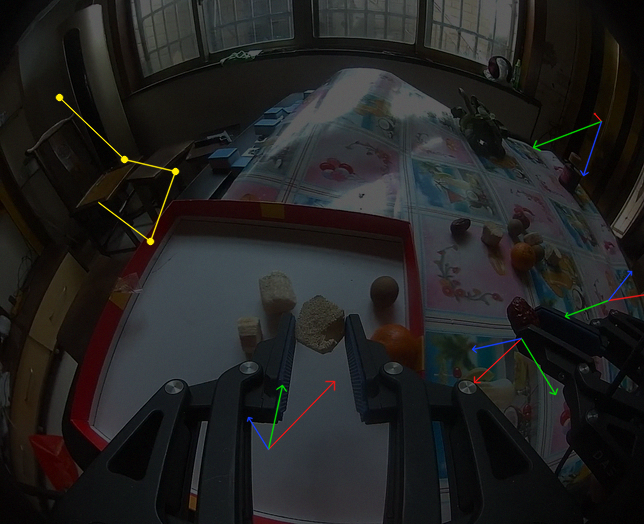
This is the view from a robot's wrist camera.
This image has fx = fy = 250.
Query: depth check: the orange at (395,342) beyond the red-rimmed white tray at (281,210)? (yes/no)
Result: No.
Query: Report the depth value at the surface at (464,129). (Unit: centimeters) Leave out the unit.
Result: 42.4
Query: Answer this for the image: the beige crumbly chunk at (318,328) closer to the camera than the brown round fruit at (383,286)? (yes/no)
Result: Yes.
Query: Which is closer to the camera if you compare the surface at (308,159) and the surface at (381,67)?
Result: surface at (308,159)
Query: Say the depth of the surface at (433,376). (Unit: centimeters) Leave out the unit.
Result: 16.5
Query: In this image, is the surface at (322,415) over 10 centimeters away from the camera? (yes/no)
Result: Yes.
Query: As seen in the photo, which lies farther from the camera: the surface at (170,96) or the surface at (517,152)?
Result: surface at (170,96)
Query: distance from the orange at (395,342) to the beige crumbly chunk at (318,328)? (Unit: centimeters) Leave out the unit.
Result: 6.3
